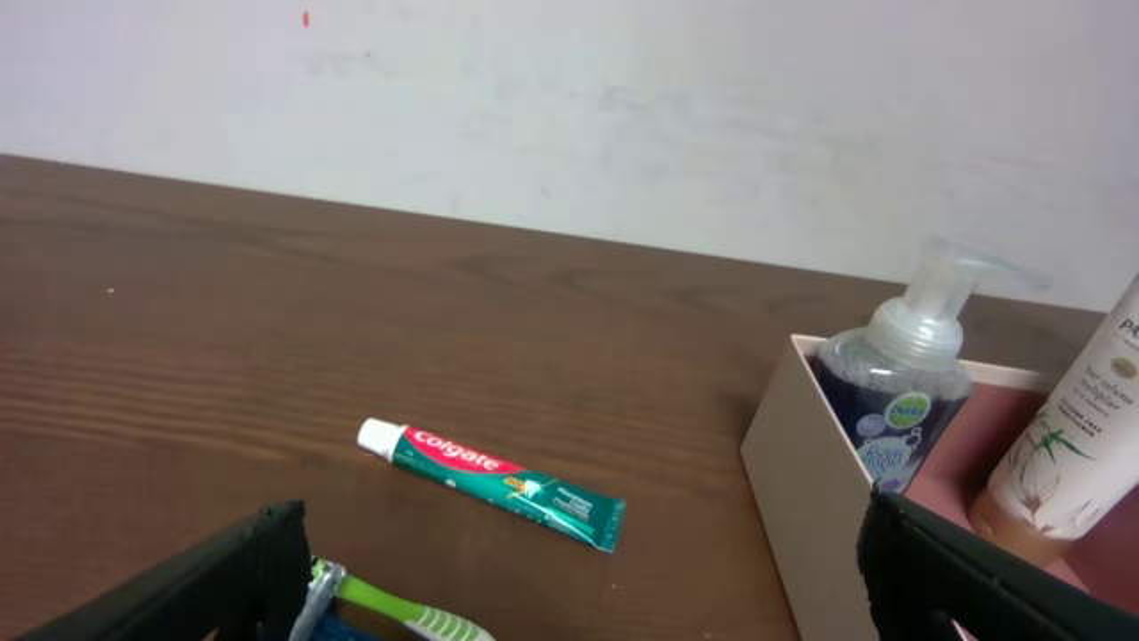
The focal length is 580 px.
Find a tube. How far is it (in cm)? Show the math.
Position in the image: (579, 513)
Edge pixels: (357, 437), (620, 528)
Apparent size = √((620 − 357)² + (528 − 437)²) = 278 px
Physical size ≈ 14.7 cm
Depth = focal length × physical size ÷ apparent size = 580 × 14.7 ÷ 278 = 30.7 cm
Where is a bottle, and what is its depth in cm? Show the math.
Position in the image: (892, 376)
Edge pixels: (872, 319), (971, 388)
Apparent size = √((971 − 872)² + (388 − 319)²) = 121 px
Physical size ≈ 6.3 cm
Depth = focal length × physical size ÷ apparent size = 580 × 6.3 ÷ 121 = 30.2 cm
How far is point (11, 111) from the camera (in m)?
0.52
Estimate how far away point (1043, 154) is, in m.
0.59
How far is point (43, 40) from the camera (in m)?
0.49
